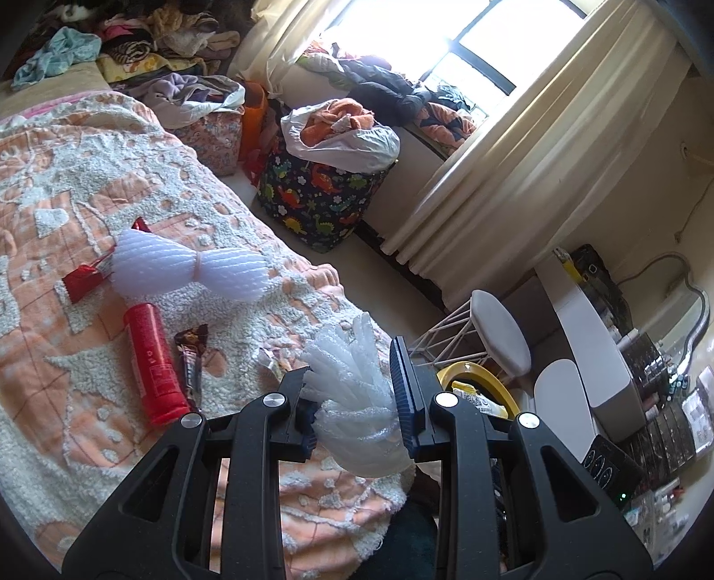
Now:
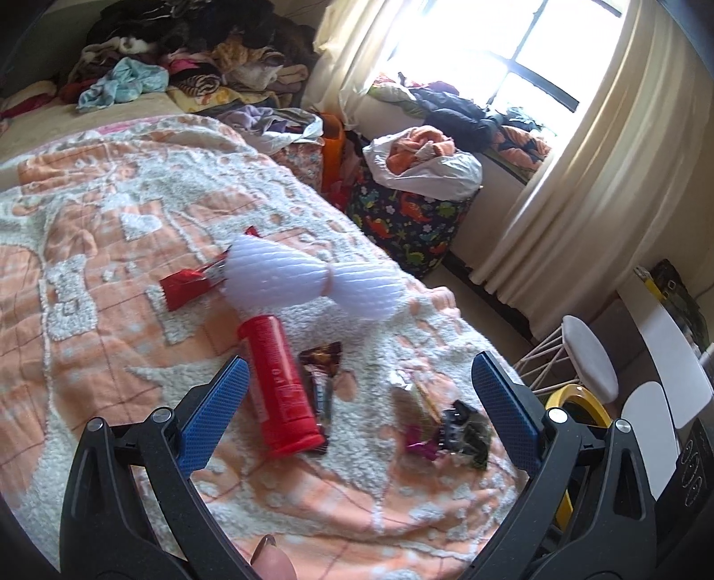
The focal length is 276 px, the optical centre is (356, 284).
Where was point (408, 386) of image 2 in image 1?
[270, 364]
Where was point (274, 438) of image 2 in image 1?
[151, 410]
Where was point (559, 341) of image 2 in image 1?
[466, 315]
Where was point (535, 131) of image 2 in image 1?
[463, 110]
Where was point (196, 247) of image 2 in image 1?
[94, 240]
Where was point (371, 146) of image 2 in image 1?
[288, 116]
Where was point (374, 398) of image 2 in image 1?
[241, 374]
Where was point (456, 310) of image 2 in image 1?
[339, 287]
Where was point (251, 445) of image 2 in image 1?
[138, 417]
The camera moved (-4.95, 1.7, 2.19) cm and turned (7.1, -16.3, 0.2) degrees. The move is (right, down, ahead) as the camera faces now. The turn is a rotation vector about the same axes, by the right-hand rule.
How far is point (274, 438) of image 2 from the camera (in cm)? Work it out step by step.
Same point in image 1: (151, 410)
Lens distortion: too large to triangulate
Depth by eye: about 12.9 cm
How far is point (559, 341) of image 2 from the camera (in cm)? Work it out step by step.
Same point in image 1: (466, 315)
Lens distortion: too large to triangulate
Depth by eye: about 72.7 cm
